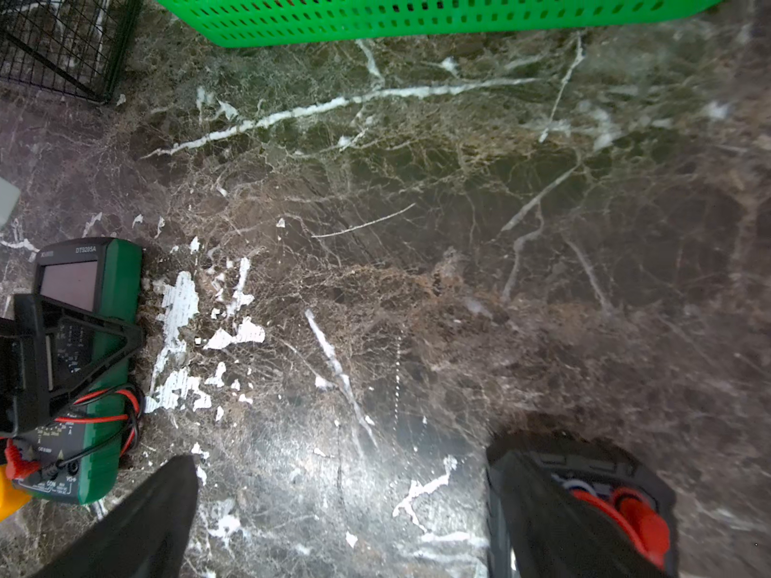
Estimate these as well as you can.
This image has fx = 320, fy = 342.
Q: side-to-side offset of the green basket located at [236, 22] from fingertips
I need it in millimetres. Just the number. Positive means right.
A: -69
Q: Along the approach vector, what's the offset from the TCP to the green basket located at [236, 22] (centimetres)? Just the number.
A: 18.1
